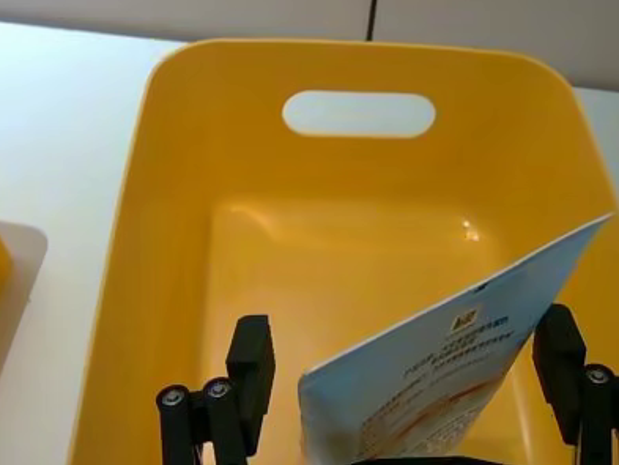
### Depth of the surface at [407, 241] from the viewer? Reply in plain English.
The surface at [407, 241] appears at a camera distance of 37.5 cm.

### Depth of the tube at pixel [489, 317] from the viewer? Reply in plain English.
The tube at pixel [489, 317] appears at a camera distance of 14.9 cm.

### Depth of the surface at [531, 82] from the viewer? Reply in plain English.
The surface at [531, 82] appears at a camera distance of 30.1 cm.

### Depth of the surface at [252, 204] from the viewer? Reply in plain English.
The surface at [252, 204] appears at a camera distance of 37.8 cm.

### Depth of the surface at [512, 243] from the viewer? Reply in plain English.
The surface at [512, 243] appears at a camera distance of 35.2 cm.

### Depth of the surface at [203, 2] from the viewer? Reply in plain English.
The surface at [203, 2] appears at a camera distance of 45.5 cm.

